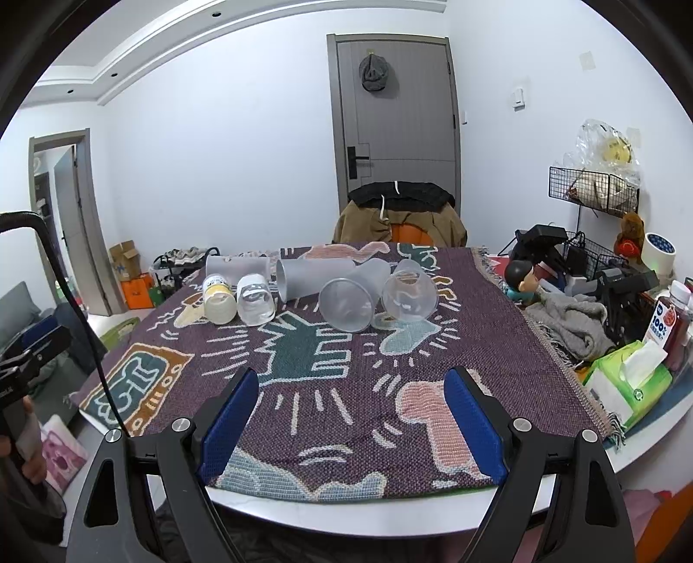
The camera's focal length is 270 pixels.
The depth of the surface at (386, 155) is 1.67 meters.
The real-world distance between the surface at (208, 353) and the surface at (448, 141) is approximately 1.94 meters.
The surface at (160, 196) is at a depth of 1.80 meters.
The estimated depth of the surface at (448, 141) from the camera is 1.59 meters.
The distance separating the surface at (160, 196) and the surface at (174, 351) is roughly 2.22 meters.
